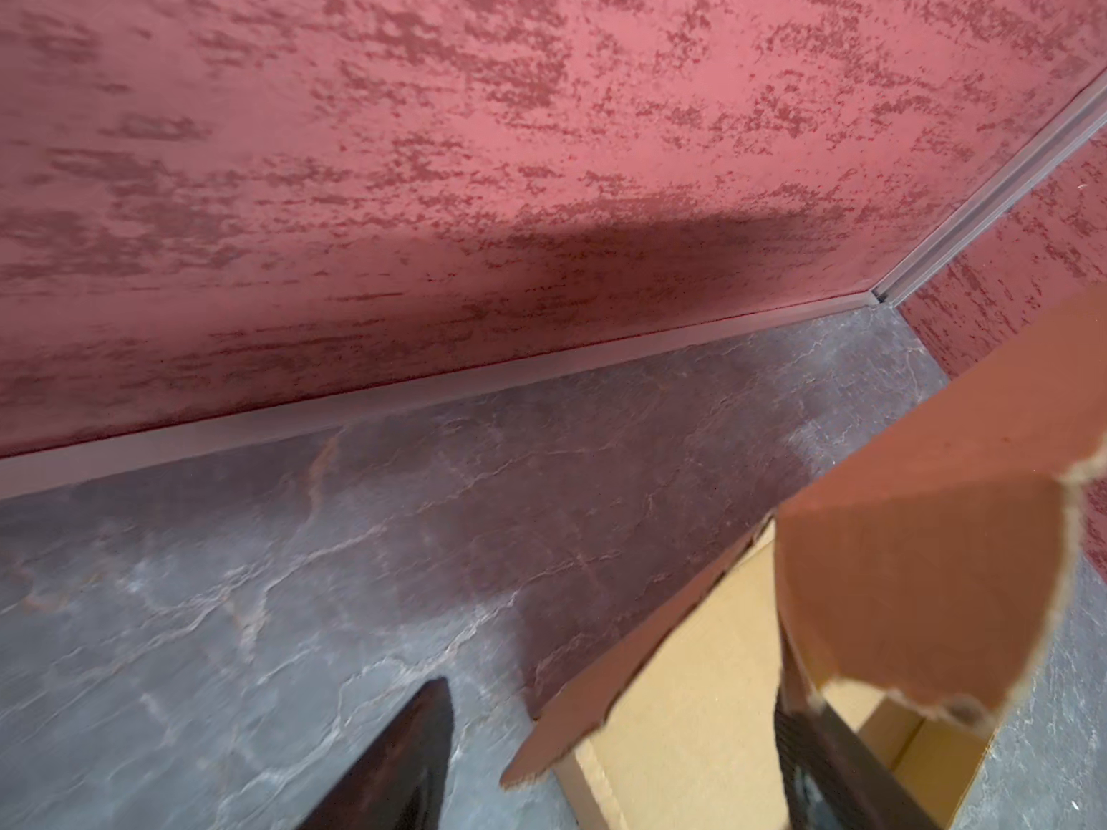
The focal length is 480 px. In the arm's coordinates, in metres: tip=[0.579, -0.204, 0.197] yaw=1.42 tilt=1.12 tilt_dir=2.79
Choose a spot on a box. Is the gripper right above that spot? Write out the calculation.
Box: at (888, 598)
Spot straight below the gripper: (469, 752)
Offset right in the image ≈ 0.025 m
Offset up in the image ≈ 0.008 m
Image right, in the arm's axes = (cos(yaw), sin(yaw)) = (cos(1.42), sin(1.42)) = (0.150, 0.989)
Image up, in the arm's axes = (-sin(yaw), cos(yaw)) = (-0.989, 0.150)
Move = offset right × image right + offset up × image up = 0.025 × (0.150, 0.989) + 0.008 × (-0.989, 0.150) = (-0.004, 0.026) m
New position = tip + move = (0.579, -0.204) + (-0.004, 0.026) = (0.575, -0.178) m
Length of the move = √((-0.004)² + 0.026²) = 0.026 m
Lined up (within 0.02 m)? 0.026 ≥ 0.02, so no
